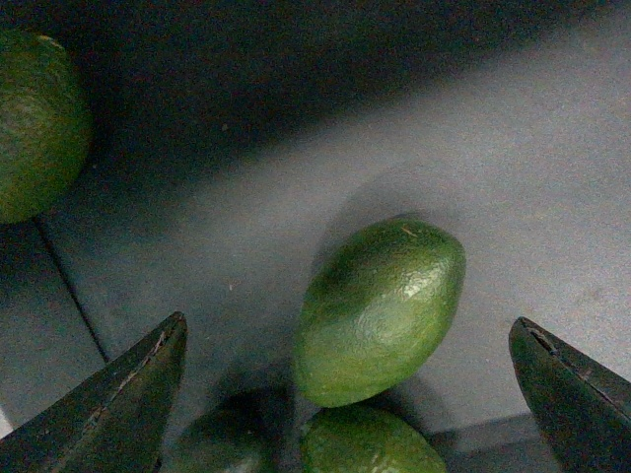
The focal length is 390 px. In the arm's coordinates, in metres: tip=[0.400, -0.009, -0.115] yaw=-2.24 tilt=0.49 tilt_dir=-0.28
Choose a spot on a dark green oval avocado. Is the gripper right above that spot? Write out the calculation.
Dark green oval avocado: at (380, 310)
Going straight down, the gripper lands at: (358, 299)
Gap right in the image ≈ 0.007 m
Gap up in the image ≈ -0.003 m
Image right, in the arm's axes = (cos(yaw), sin(yaw)) = (cos(-2.24), sin(-2.24)) = (-0.620, -0.784)
Image up, in the arm's axes = (-sin(yaw), cos(yaw)) = (0.784, -0.620)
Move = gap right × image right + gap up × image up = 0.007 × (-0.620, -0.784) + (-0.003) × (0.784, -0.620) = (-0.007, -0.004) m
Goal = tip + move = (0.400, -0.009) + (-0.007, -0.004) = (0.393, -0.013) m
Distance to move = √((-0.007)² + (-0.004)²) = 0.008 m
Lined up (within 0.02 m)? 0.008 < 0.02, so yes
